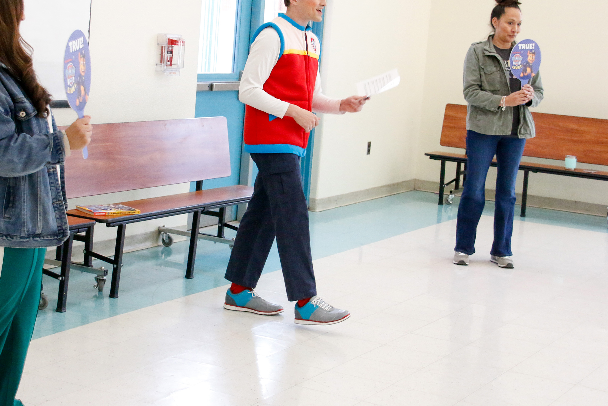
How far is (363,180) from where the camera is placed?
8009mm

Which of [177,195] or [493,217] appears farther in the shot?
[493,217]

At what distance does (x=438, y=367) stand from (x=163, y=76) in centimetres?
261

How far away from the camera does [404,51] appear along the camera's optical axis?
833 centimetres

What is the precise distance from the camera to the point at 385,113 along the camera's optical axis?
8211mm

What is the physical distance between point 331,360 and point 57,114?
6.97 feet

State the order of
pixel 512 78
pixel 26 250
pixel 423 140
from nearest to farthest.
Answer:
pixel 26 250
pixel 512 78
pixel 423 140

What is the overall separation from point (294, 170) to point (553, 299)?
6.20ft

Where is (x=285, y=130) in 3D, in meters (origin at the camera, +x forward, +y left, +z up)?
(3.85, 0.08, 0.32)

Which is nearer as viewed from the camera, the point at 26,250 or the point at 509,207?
the point at 26,250

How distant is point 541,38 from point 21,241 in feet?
22.1

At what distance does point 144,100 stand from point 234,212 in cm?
164

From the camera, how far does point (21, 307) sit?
2.57 meters

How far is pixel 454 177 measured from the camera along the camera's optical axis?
29.1 ft

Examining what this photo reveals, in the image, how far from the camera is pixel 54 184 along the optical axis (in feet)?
8.29

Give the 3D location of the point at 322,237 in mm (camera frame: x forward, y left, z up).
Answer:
(6206, -129, -244)

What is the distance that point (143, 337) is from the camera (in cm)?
376

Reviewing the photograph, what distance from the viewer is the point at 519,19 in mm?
5226

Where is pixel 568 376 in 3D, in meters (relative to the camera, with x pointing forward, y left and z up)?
(3.71, -1.11, -0.72)

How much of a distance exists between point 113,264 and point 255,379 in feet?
4.27

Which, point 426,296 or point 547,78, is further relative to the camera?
point 547,78

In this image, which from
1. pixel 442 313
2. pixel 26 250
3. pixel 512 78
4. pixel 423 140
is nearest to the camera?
pixel 26 250

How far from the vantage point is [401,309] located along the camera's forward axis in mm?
4509
